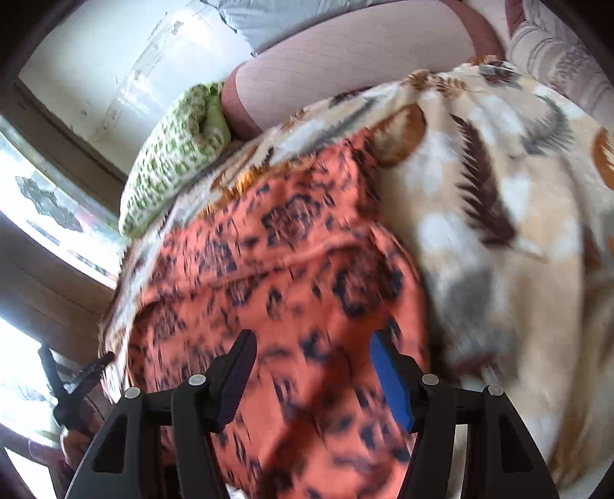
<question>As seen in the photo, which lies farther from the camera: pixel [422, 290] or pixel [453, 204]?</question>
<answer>Pixel [453, 204].</answer>
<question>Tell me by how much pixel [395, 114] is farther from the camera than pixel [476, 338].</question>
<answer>6.4 inches.</answer>
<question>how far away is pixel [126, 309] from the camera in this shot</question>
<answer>19.5 inches.</answer>
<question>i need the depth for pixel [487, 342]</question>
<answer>4.8 inches.</answer>
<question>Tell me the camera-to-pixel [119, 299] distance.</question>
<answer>22.2 inches.</answer>
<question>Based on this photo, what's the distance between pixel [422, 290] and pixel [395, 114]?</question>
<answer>11.5 inches.</answer>
